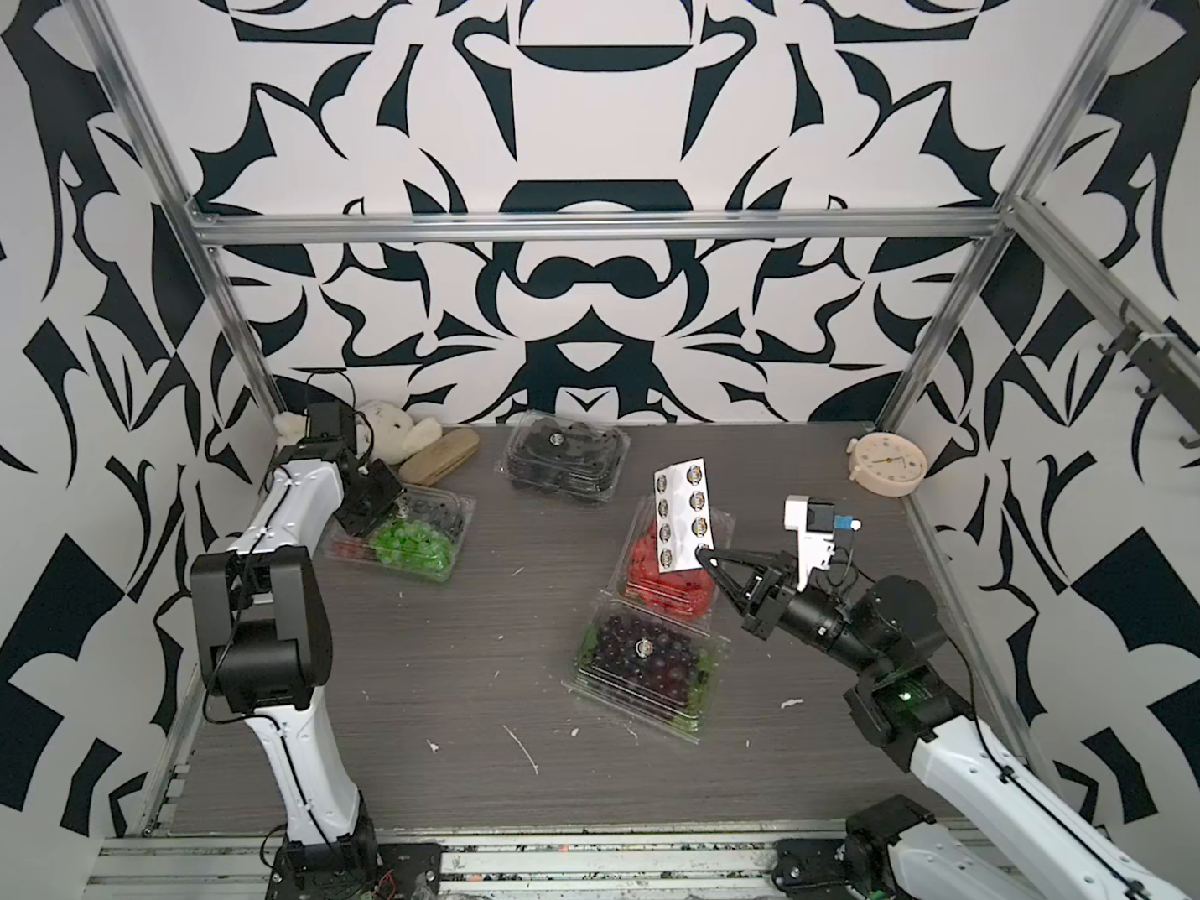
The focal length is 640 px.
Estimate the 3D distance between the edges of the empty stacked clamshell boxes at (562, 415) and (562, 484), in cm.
14.1
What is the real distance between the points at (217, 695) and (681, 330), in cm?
89.2
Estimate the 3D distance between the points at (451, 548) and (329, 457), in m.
0.330
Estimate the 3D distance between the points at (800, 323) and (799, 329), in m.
0.010
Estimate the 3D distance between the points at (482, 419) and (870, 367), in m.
0.737
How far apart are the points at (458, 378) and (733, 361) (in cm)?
51.0
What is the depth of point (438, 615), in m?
0.984
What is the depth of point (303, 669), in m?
0.533
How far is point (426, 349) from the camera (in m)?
1.137
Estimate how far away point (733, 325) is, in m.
1.104
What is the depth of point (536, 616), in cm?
97.9
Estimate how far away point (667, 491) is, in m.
0.731
